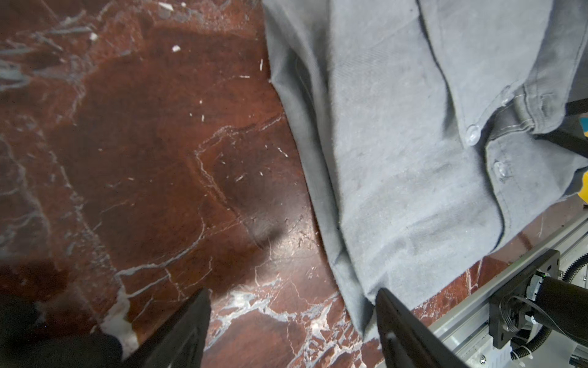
Q1. Give me the side offset to the grey cloth at (395, 77), measured from the fingertips.
A1. right by 5.4 cm

Q2. How far must the end effector move forward until its tips are level with the grey cloth at (395, 77)?
A2. 5.5 cm

